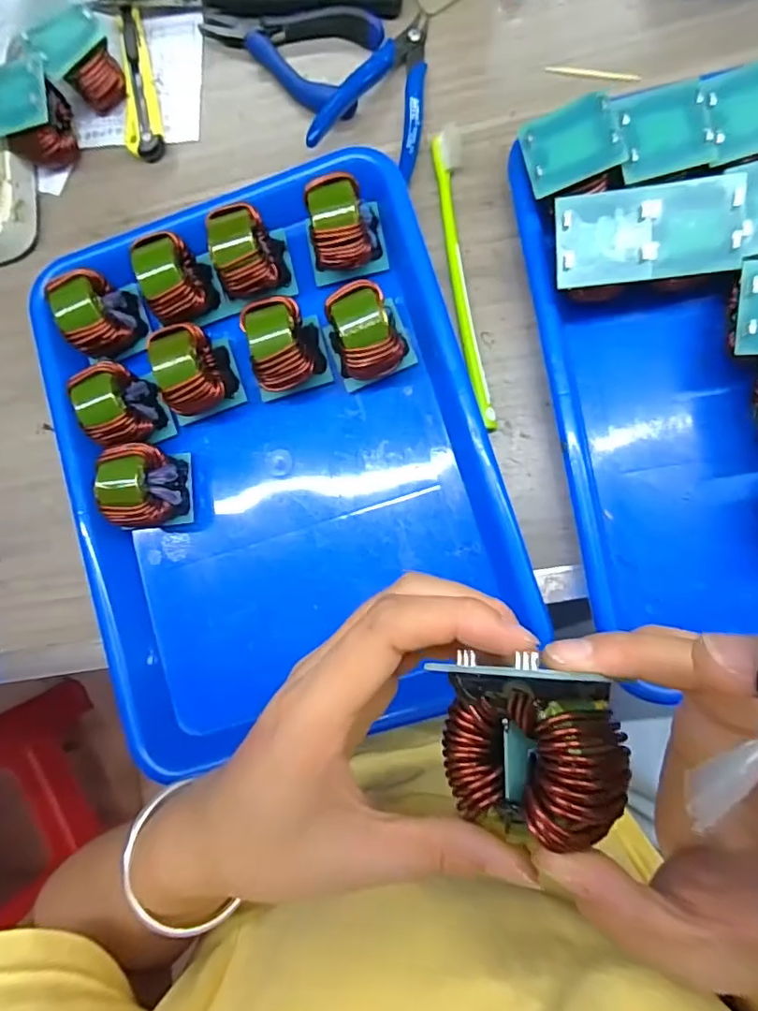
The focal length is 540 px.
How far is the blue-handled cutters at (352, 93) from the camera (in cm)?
33.7
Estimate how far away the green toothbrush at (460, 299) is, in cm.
33.0
